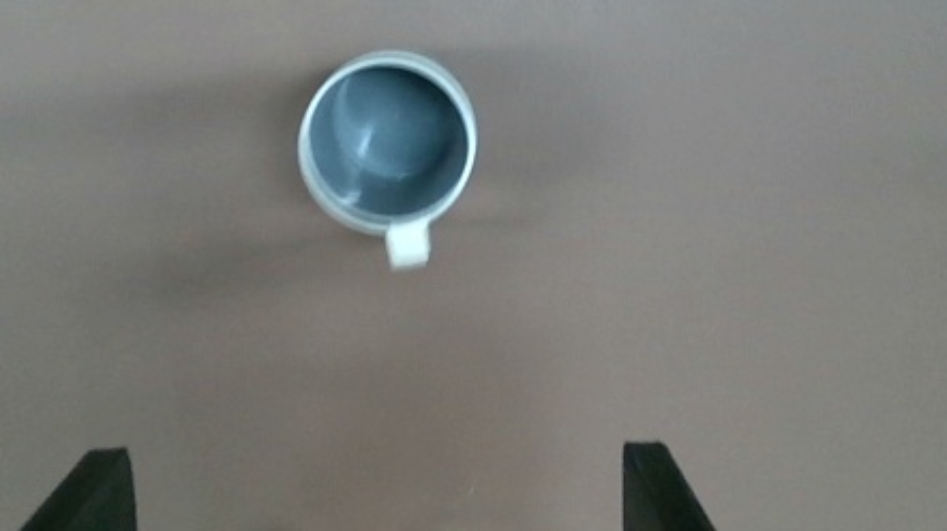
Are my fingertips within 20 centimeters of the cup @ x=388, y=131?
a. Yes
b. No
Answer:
b.
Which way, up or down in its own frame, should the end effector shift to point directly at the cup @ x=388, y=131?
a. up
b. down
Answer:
a.
